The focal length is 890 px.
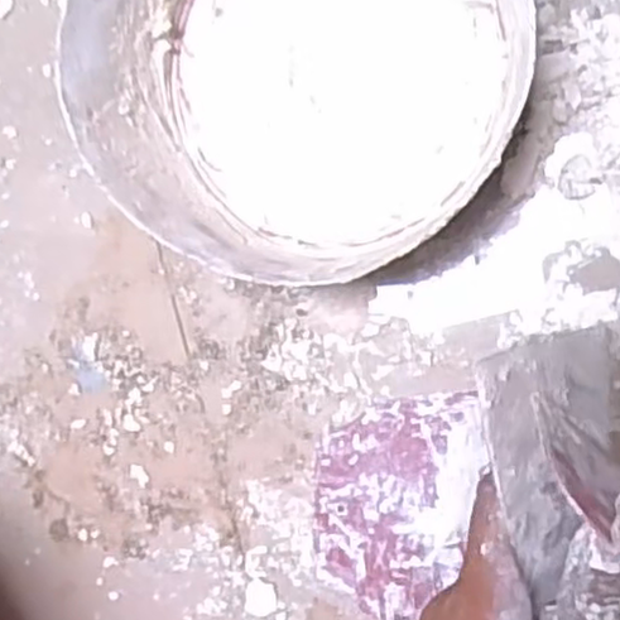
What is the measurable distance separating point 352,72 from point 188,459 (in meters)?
0.201

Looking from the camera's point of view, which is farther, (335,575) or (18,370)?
(18,370)

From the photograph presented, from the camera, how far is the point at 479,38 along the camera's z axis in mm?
390

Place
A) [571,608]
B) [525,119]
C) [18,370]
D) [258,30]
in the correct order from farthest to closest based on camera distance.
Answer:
[18,370], [258,30], [525,119], [571,608]

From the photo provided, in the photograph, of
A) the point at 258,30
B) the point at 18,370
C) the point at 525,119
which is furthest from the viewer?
the point at 18,370

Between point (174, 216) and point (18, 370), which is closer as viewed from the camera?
point (174, 216)

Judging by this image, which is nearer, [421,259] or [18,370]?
[421,259]

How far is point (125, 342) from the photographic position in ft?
1.491

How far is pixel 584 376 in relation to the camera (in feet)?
0.889

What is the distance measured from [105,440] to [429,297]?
177mm

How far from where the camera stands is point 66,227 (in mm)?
460

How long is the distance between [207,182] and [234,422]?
115mm

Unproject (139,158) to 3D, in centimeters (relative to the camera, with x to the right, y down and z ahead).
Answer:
(-7.4, -6.7, 41.0)

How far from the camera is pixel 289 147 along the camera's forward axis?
42.3cm

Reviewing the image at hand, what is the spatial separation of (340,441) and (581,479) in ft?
0.611

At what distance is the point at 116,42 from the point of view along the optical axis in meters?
0.411

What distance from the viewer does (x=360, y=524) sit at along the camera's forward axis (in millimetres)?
417

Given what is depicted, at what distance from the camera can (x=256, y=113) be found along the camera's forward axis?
42.8 cm

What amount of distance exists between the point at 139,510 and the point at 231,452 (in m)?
0.056

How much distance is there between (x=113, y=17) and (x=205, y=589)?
26.9 cm

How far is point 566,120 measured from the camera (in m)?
0.386

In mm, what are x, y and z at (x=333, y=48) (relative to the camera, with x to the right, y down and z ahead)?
(12, -120, 414)

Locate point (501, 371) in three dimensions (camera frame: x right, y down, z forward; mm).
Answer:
(53, 17, 242)
